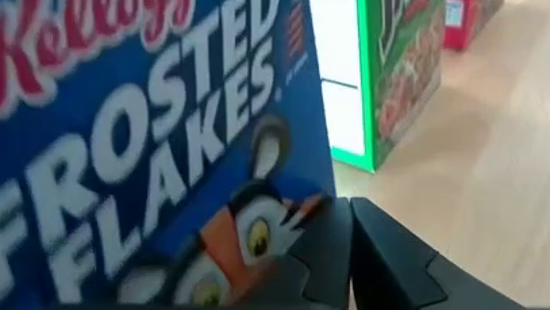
Query: what depth is the blue box at x=122, y=127 at
Report lengths in cm.
Result: 5.5
Query: Which is the more faraway one, the point at x=547, y=119 or the point at x=202, y=186?
Result: point at x=547, y=119
Query: Is the point at x=337, y=221 farther from the camera than the point at x=433, y=180?
Result: No.
Query: How far into the scene is the point at x=177, y=168, counting from the camera, in cm?
Result: 6.3
Query: Could you work out the distance between the blue box at x=122, y=127 and the point at x=438, y=0, in cm?
Result: 15.6
